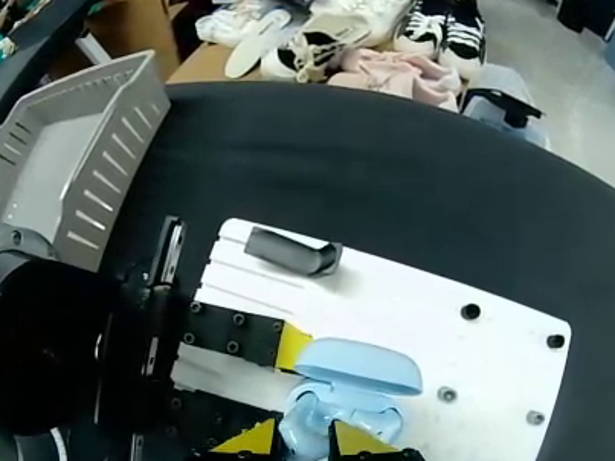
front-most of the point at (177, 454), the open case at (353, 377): the open case at (353, 377)
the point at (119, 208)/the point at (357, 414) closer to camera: the point at (357, 414)
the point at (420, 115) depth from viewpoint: 286 millimetres
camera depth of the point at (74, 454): 205 millimetres
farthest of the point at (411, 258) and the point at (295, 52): the point at (295, 52)
